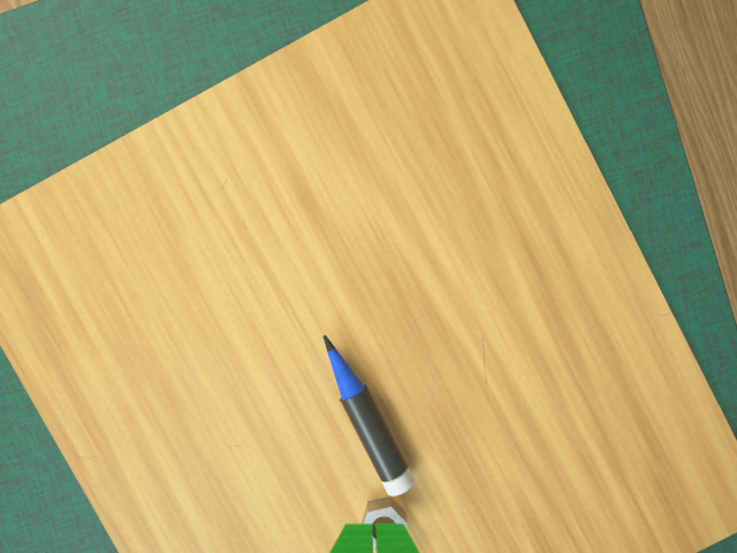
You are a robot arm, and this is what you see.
So how far is the marker near (x=370, y=426) from pixel (x=580, y=44)? A rough figure will do.
Around 10in.
please estimate depth for pixel (x=162, y=122)
A rough figure will do.
Around 12in.
Say the depth of the marker near (x=370, y=426). A rough figure will do.
Around 12in.
how far away is pixel (x=203, y=114) from the camera in this shot
A rough figure will do.
Around 12in.
What's the depth to pixel (x=156, y=387)? A rough figure will do.
Around 13in.
please estimate depth for the nut near (x=381, y=510)
A rough figure will do.
Around 12in.
Can you estimate how far pixel (x=235, y=469) is from the nut near (x=381, y=510)? A rough figure will do.
Around 4in.
Would you say pixel (x=297, y=5) lies more than 5in from where the camera is? (yes/no)
Yes.
